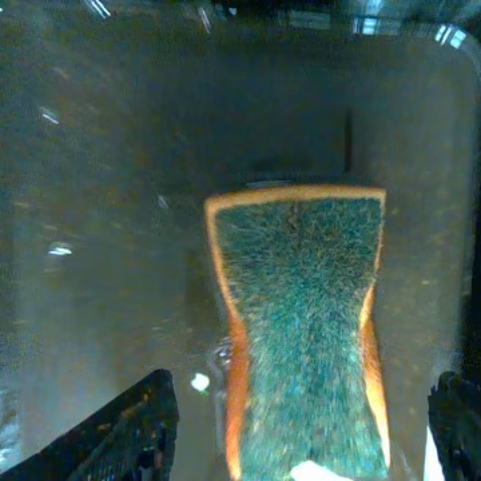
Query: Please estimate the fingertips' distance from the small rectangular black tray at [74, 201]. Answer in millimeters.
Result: ~101 millimeters
